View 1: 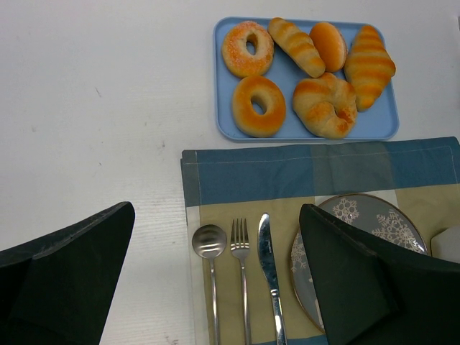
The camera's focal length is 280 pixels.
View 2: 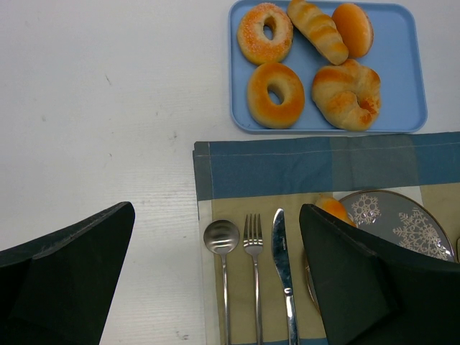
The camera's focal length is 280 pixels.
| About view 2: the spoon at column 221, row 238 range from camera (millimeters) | 369 |
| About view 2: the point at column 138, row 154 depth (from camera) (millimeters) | 401 |
